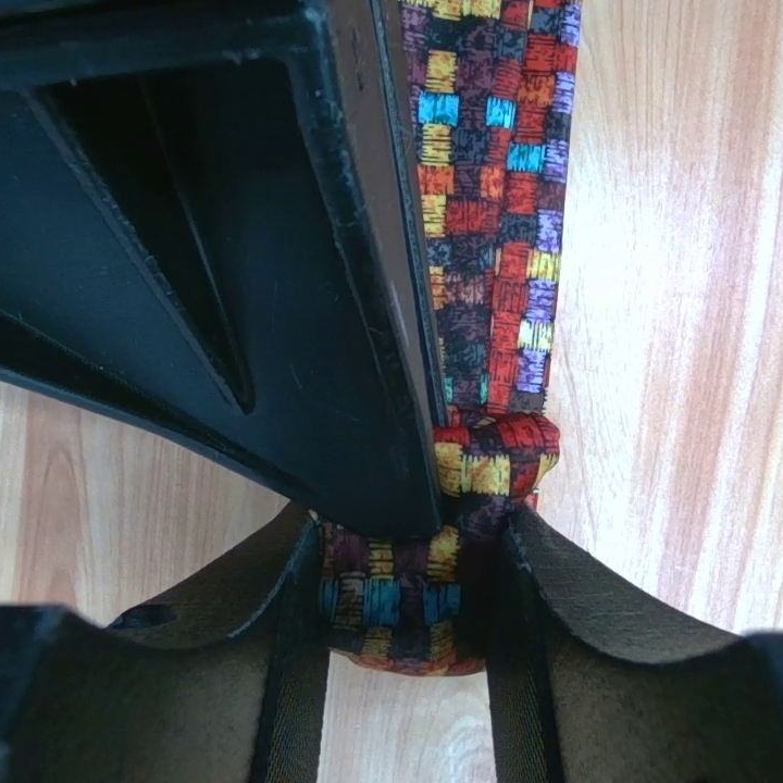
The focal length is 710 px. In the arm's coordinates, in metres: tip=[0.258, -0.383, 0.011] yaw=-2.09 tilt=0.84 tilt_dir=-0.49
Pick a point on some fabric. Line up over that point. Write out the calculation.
Fabric: pixel (489, 47)
Going straight down, the gripper lands at: (411, 488)
Gap right in the picture ≈ 0.014 m
Gap up in the picture ≈ 0.085 m
Picture right, in the arm's axes = (cos(yaw), sin(yaw)) = (cos(-2.09), sin(-2.09)) = (-0.496, -0.868)
Picture up, in the arm's axes = (-sin(yaw), cos(yaw)) = (0.868, -0.496)
Move = gap right · picture right + gap up · picture up = 0.014 · (-0.496, -0.868) + 0.085 · (0.868, -0.496) = (0.067, -0.054) m
New position = tip + move = (0.258, -0.383) + (0.067, -0.054) = (0.325, -0.437) m
Length of the move = √(0.067² + (-0.054)²) = 0.086 m
Already lined up (within 0.02 m)? 0.086 ≥ 0.02, so no
